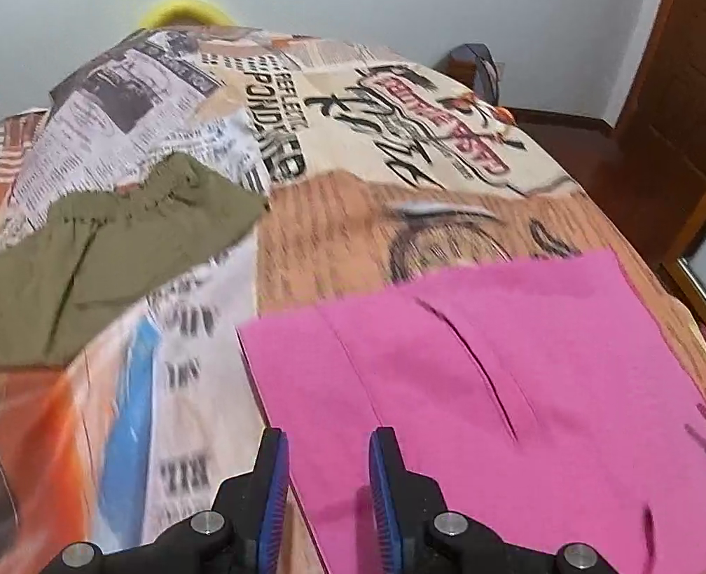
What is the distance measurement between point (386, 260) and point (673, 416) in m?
0.24

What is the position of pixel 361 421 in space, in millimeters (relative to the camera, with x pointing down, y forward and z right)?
(58, 179, 4)

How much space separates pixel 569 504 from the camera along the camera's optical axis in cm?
15.4

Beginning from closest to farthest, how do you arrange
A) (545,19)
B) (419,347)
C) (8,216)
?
(419,347) < (8,216) < (545,19)

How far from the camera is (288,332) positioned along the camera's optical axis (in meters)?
0.21

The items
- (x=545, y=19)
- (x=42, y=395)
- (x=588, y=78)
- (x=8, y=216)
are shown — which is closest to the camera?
(x=42, y=395)

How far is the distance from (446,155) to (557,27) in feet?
5.63

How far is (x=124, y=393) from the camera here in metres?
0.22

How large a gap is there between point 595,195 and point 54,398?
6.139 ft

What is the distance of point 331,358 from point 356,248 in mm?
125

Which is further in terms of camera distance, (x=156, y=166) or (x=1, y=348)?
(x=156, y=166)

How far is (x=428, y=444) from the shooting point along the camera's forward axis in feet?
0.56

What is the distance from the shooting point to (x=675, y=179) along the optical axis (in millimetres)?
1653

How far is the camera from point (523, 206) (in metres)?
0.42

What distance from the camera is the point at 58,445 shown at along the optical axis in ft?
0.74

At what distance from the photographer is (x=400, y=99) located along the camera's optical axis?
1.862 ft

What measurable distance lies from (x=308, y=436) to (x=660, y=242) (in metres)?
1.81

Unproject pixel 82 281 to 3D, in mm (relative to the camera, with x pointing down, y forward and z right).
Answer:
(-11, 340, -247)

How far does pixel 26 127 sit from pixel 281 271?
0.80 m

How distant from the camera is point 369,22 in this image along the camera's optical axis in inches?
53.60

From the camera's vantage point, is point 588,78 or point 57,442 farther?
point 588,78

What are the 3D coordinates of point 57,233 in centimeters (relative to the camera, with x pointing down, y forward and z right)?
(-6.2, 35.9, -29.7)
